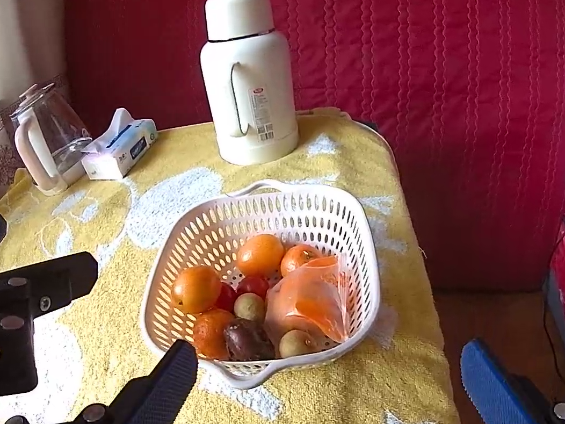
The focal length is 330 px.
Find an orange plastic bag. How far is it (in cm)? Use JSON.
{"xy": [310, 300], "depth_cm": 22.4}
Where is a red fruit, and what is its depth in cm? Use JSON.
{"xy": [250, 285], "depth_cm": 27.5}
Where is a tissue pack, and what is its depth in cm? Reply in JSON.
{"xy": [110, 156], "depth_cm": 42.9}
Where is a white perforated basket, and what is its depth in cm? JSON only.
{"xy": [325, 217], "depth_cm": 29.4}
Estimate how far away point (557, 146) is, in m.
0.817
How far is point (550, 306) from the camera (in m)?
0.993
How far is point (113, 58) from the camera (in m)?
0.796
